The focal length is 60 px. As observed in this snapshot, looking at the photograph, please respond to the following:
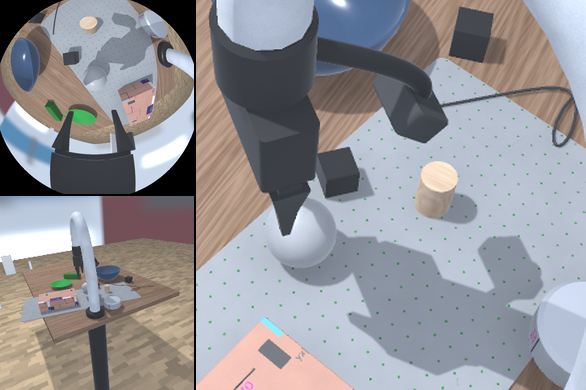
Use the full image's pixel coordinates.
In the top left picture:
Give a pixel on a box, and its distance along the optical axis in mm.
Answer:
(138, 101), 152 mm

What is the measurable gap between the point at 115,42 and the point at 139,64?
0.088 m

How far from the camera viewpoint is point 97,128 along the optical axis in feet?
1.319

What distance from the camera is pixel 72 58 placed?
110 millimetres

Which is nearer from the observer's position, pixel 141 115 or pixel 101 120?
pixel 141 115

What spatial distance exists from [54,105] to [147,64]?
0.395m

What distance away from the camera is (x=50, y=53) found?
118 millimetres

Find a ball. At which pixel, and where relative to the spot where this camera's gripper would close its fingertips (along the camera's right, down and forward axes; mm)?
(94,78), offset (4, -58, 12)

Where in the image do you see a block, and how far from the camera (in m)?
(70, 58), 0.110 m

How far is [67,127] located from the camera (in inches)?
2.97

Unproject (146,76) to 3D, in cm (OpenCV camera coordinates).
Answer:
(15.9, -6.5, 15.3)

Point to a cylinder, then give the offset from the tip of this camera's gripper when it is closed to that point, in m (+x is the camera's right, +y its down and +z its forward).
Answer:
(89,27), offset (-0.004, -0.143, -0.042)

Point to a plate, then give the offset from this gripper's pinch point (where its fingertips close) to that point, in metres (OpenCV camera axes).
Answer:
(82, 117), offset (-0.062, 0.077, 0.200)

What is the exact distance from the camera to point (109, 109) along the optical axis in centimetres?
25.8

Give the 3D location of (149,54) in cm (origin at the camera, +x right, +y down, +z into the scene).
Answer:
(14.8, -11.9, 10.8)

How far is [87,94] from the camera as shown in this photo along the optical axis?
0.704 ft

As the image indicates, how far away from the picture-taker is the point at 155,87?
0.119 meters

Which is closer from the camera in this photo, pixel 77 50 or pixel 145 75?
pixel 77 50

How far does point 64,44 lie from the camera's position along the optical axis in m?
0.108

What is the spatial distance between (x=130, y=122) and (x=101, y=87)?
0.217 meters

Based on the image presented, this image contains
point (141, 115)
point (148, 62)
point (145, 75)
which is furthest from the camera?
point (141, 115)

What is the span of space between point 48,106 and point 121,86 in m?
0.305
